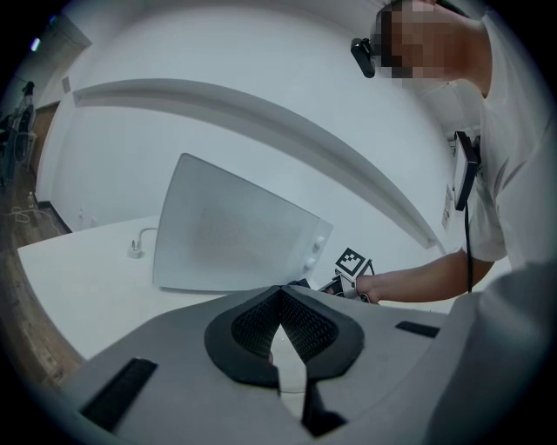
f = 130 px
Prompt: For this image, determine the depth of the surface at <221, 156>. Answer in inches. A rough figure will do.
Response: About 26 inches.

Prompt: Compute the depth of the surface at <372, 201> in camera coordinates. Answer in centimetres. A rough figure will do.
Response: 90 centimetres, roughly.

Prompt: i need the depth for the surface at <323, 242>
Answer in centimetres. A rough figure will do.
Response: 42 centimetres from the camera.

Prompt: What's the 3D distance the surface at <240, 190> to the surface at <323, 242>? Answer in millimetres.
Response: About 312 millimetres apart.

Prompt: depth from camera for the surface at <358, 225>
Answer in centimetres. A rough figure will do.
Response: Estimated at 90 centimetres.

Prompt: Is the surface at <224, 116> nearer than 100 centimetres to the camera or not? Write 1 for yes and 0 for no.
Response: 1

